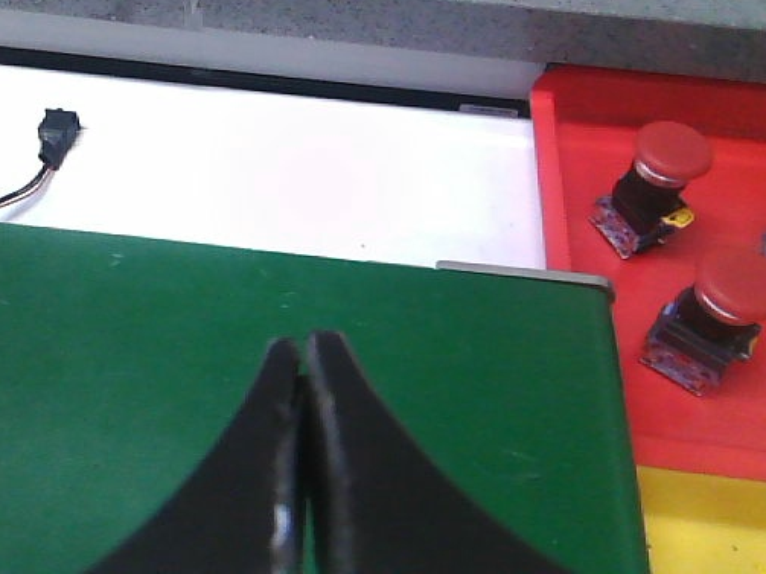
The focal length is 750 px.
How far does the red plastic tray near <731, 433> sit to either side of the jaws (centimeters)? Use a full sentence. The arm's lateral step to align the jaws with the red plastic tray near <731, 433> is 20.2 centimeters right.
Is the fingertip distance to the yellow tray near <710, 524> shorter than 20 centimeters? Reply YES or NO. NO
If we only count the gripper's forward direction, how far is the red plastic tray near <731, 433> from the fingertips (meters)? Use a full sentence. For the fingertips to be even with the red plastic tray near <731, 433>, the arm must advance 0.201 meters.
